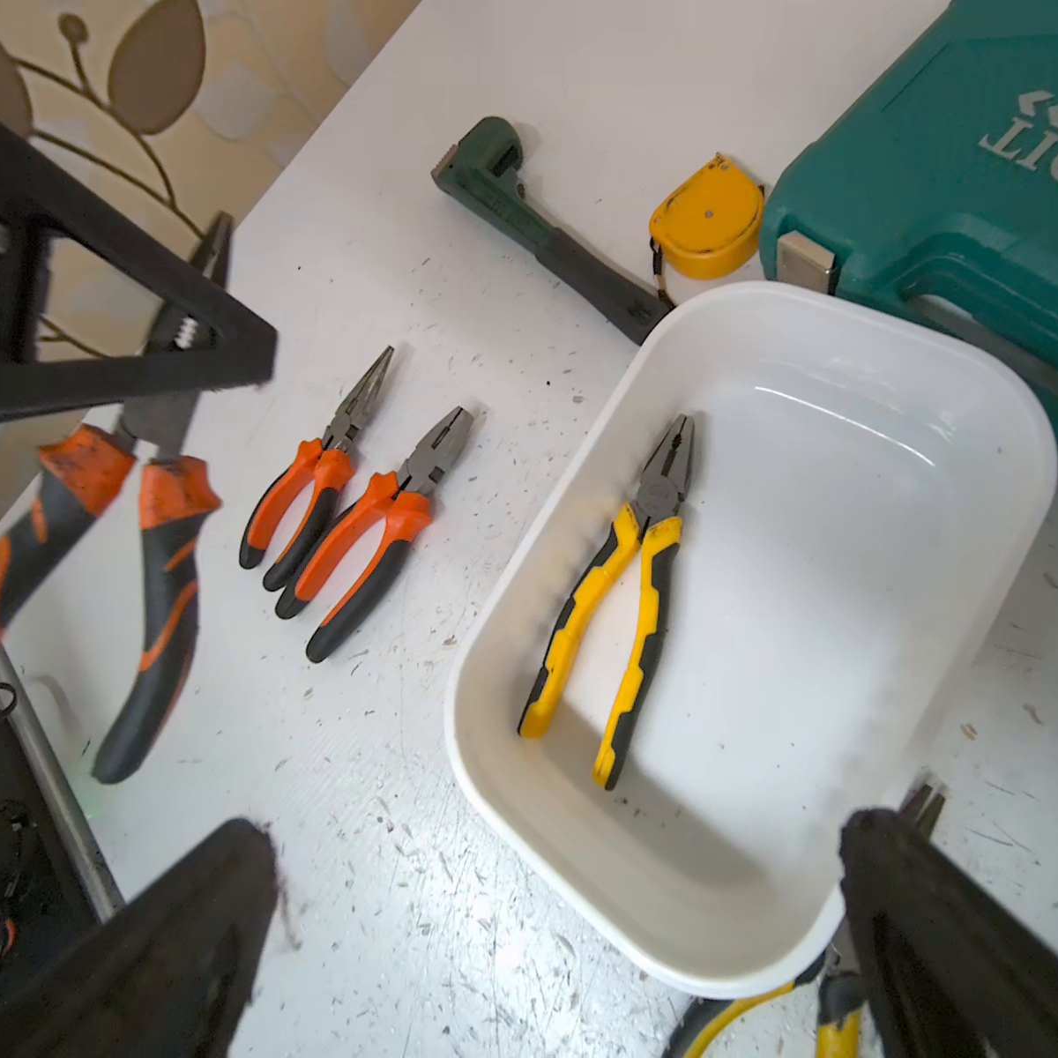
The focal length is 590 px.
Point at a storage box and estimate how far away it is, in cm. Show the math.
Position in the image: (1005, 476)
Edge pixels: (581, 916), (898, 319)
Size in the image = sqrt((898 - 581)**2 + (916 - 319)**2) = 676 px
True size ~ 24.4 cm
Depth = focal length * true size / size in the image = 590 * 24.4 / 676 = 21.3 cm
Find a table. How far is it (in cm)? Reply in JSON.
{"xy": [419, 869], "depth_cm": 29.6}
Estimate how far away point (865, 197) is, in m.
0.273
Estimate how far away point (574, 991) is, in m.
0.259
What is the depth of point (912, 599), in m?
0.265
